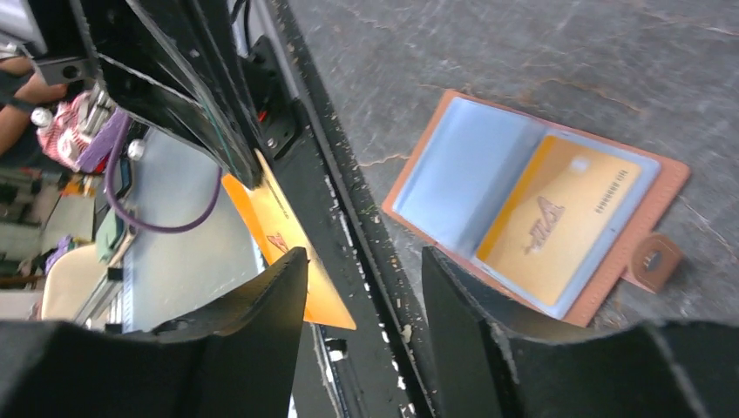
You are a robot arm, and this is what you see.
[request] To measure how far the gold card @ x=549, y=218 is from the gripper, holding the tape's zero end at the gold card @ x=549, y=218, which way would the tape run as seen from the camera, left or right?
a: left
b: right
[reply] a
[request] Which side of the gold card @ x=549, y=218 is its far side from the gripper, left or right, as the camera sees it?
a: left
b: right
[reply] b
